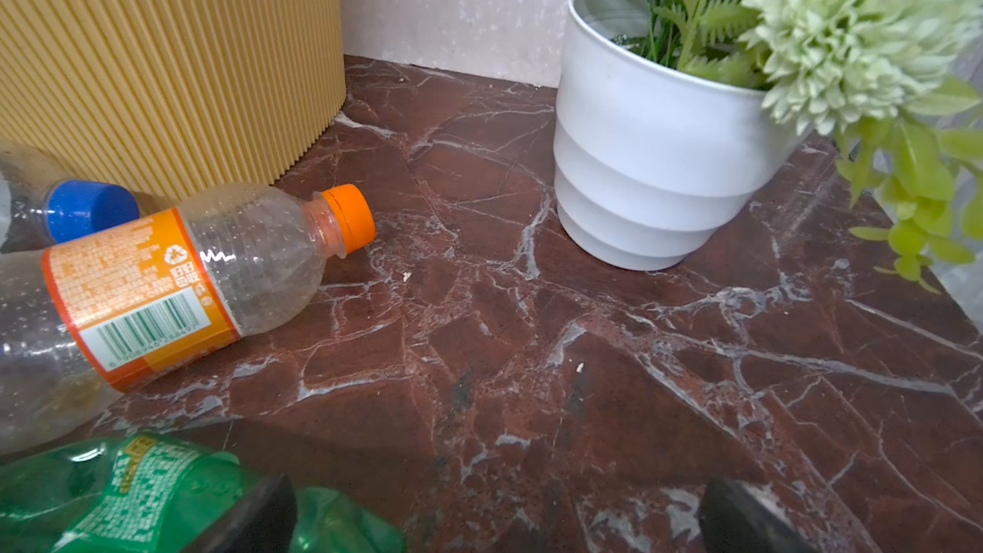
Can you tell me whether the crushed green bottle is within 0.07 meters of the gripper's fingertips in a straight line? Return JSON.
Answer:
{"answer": false}
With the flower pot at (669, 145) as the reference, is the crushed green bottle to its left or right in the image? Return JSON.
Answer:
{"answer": "left"}
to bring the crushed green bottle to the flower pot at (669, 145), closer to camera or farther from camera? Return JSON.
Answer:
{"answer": "farther"}
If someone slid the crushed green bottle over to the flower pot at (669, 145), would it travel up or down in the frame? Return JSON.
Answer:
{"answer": "up"}
